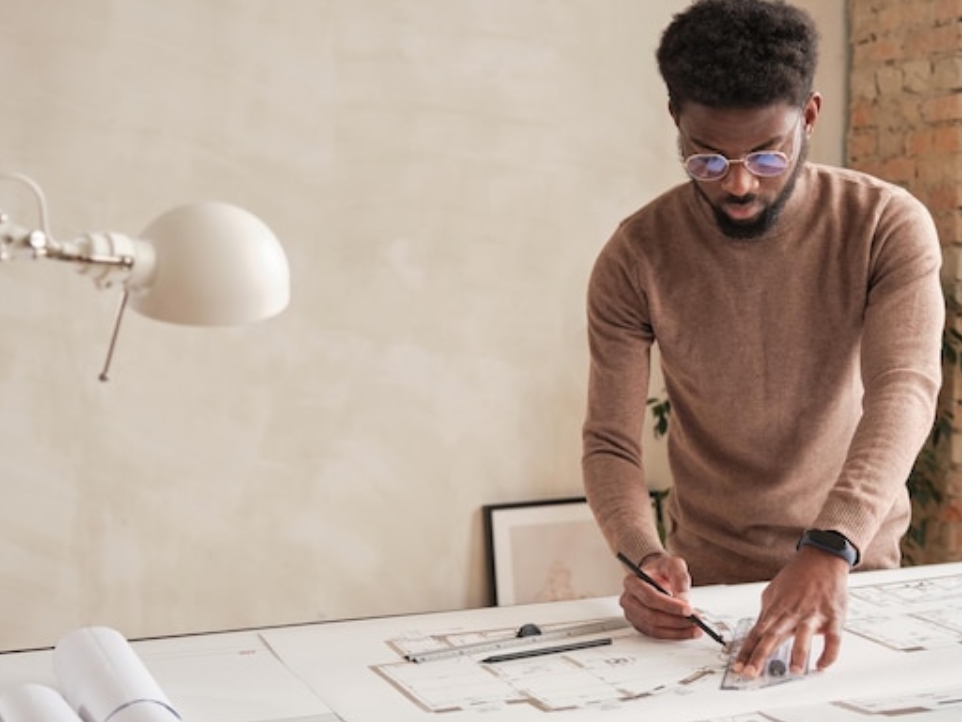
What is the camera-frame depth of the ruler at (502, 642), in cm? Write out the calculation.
Edges: (404, 656), (622, 621)
Actual span across the line of sight ≈ 30.2 cm
Apparent span = √((622 - 404)² + (656 - 621)²) = 221 px
Focal length ≈ 1480 px
Distance = focal length · actual span / apparent span = 1480 · 30.2 / 221 = 202.2 cm
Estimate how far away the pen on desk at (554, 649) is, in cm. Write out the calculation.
Edges: (480, 661), (612, 640)
Actual span across the line of sight ≈ 17.8 cm
Apparent span = √((612 - 480)² + (661 - 640)²) = 134 px
Distance = focal length · actual span / apparent span = 1480 · 17.8 / 134 = 196.6 cm
